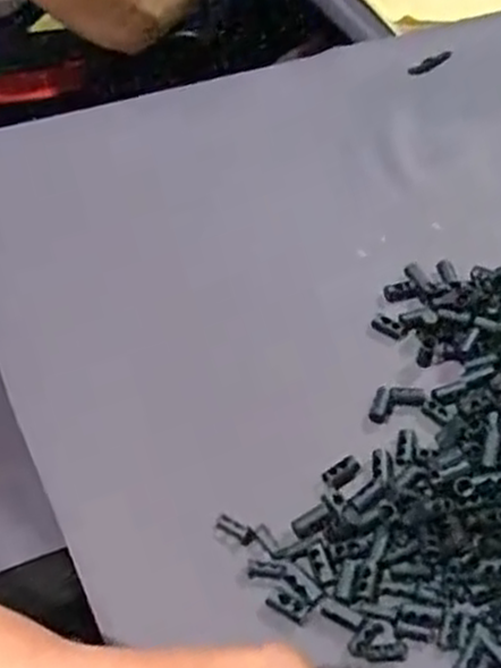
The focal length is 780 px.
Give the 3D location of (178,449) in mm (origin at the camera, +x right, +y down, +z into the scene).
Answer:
(-50, 81, 555)

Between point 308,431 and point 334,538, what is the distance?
18.1 centimetres

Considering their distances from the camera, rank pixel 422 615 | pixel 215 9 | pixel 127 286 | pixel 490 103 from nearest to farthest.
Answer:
1. pixel 422 615
2. pixel 127 286
3. pixel 490 103
4. pixel 215 9

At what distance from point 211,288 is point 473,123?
0.769ft

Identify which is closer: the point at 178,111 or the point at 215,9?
the point at 178,111

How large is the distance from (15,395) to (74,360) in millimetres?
46

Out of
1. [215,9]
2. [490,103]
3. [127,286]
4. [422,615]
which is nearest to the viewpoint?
[422,615]

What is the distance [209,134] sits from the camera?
1.792ft

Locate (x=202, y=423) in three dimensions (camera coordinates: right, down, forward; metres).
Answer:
(-0.033, 0.062, 0.550)

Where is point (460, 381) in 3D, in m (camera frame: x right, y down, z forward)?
(0.115, 0.026, 0.423)

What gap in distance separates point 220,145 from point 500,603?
1.137ft

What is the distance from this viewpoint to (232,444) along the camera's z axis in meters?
0.554

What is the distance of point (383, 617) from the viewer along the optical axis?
1.132ft

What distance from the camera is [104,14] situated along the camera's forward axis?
0.639 metres

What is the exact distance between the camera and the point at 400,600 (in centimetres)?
35.0

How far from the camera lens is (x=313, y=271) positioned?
52.0cm

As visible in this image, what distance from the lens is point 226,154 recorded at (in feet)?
1.775

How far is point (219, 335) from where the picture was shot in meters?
0.530

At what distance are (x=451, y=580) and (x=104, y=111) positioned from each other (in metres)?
0.392

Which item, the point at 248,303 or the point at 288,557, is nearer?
the point at 288,557

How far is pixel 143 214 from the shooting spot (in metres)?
0.525

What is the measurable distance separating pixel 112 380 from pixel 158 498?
0.094 metres

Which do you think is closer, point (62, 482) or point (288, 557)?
point (288, 557)
